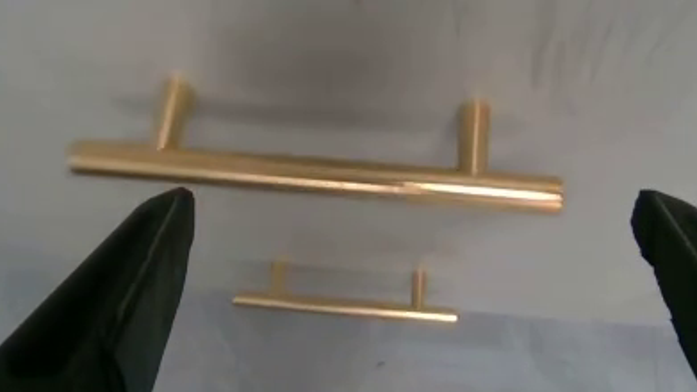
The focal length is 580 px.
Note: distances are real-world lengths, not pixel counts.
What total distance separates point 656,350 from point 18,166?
56.2cm

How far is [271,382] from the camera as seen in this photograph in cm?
56.3

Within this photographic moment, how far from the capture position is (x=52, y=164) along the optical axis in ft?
0.909

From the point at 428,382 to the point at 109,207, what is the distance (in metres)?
0.354

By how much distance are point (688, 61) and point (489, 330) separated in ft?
1.427

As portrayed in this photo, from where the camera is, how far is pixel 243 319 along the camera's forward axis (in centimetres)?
58.5

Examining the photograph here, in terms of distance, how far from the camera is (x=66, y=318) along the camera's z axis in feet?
0.280

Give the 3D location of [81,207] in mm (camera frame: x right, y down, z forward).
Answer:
(-149, 7, 330)

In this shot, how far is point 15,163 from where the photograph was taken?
0.276m

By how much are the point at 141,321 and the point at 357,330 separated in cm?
49.6

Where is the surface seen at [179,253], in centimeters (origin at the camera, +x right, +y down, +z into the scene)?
(-3.3, 1.1, 11.3)

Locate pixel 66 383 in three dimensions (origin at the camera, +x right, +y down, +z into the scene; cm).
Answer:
(-3.6, 2.4, 7.6)

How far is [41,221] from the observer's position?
359 millimetres

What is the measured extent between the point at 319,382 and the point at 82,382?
50.8 cm

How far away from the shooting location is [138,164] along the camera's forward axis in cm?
17.9

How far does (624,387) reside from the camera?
1.787 feet

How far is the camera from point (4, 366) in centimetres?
7.7
